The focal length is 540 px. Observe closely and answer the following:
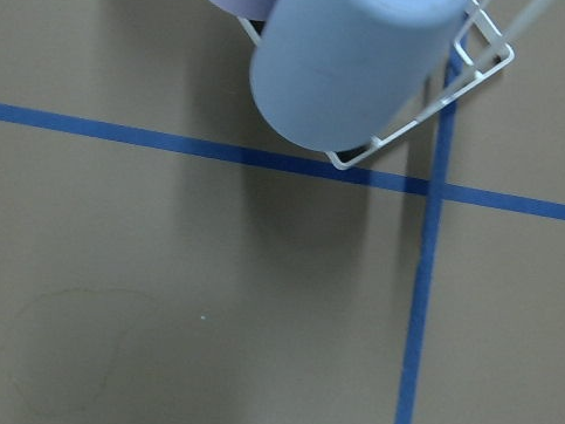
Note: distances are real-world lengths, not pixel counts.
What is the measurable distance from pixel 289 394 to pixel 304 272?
7.0cm

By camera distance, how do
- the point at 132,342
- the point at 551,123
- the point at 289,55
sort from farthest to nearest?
the point at 551,123 > the point at 132,342 > the point at 289,55

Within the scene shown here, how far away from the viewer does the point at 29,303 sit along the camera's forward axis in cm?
31.4

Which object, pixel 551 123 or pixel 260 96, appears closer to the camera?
pixel 260 96

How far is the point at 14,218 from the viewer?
1.044 feet

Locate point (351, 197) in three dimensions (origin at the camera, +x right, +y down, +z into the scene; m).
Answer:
(0.042, -0.009, 0.327)

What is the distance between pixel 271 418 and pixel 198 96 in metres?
0.193

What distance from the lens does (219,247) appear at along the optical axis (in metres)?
0.321

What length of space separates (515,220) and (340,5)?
0.212m

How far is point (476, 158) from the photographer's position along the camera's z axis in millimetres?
331

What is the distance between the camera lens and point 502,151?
1.090 feet

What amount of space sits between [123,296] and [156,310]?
20mm

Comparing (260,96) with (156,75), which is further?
(156,75)

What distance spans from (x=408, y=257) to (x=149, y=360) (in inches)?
6.38

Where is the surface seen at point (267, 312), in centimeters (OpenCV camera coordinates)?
(-0.9, 5.8, 31.9)

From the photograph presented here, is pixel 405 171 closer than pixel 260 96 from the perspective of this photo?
No

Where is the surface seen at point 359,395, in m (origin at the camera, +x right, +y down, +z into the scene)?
(0.045, 0.106, 0.316)

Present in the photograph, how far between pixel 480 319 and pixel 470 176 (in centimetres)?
8.7

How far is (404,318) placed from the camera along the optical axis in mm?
321

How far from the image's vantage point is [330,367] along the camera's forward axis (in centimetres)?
31.7

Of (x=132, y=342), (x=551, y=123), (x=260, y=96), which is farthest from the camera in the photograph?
(x=551, y=123)

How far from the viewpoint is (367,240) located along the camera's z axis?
0.324 metres

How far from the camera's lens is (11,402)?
0.310m
